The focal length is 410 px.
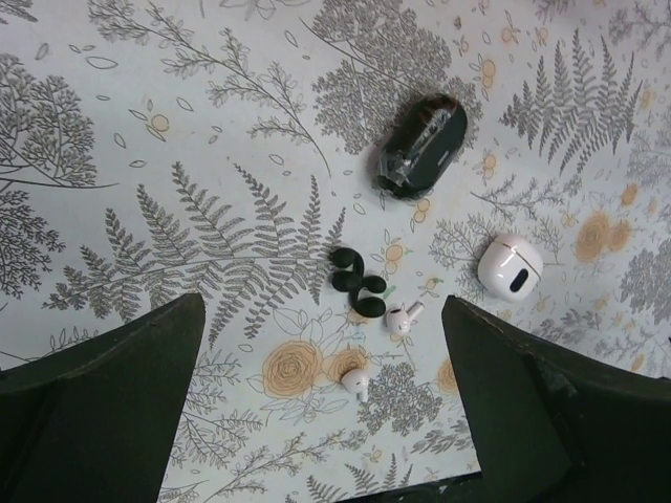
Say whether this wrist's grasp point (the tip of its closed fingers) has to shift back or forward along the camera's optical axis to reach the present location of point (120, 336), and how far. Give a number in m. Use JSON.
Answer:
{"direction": "back", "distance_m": 0.049}

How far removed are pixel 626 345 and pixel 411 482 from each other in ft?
0.954

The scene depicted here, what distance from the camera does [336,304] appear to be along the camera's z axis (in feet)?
0.852

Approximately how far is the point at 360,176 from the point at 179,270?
114mm

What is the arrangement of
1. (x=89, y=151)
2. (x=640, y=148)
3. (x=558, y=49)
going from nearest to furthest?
(x=89, y=151) < (x=558, y=49) < (x=640, y=148)

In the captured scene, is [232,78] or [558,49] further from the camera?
[558,49]

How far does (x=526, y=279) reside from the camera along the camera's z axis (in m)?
0.298

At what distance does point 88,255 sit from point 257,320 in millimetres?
93

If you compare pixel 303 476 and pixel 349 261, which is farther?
pixel 303 476

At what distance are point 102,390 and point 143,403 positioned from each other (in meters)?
0.021

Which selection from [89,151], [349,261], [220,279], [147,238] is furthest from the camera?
[349,261]

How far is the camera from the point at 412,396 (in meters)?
0.315

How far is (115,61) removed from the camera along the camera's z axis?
0.174m

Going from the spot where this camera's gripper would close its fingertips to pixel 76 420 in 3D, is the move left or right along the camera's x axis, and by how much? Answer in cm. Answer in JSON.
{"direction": "left", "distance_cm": 4.5}

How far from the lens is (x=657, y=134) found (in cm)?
36.2

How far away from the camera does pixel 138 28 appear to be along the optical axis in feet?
0.573

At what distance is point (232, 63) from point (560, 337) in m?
0.367

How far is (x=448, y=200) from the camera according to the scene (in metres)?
0.276

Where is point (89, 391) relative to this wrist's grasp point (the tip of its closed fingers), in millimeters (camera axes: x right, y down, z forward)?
(-45, 8, -71)

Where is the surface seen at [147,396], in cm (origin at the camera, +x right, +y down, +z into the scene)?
(-4.6, 3.6, 10.4)

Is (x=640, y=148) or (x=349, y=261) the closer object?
(x=349, y=261)

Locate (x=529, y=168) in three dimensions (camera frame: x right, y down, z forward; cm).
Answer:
(15.0, -6.5, 30.3)

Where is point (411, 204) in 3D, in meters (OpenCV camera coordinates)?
(0.054, -0.032, 0.264)

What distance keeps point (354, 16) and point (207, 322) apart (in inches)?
7.14

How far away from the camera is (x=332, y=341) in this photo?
266 millimetres

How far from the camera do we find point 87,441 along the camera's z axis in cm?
7.8

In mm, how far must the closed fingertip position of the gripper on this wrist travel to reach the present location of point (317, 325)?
111
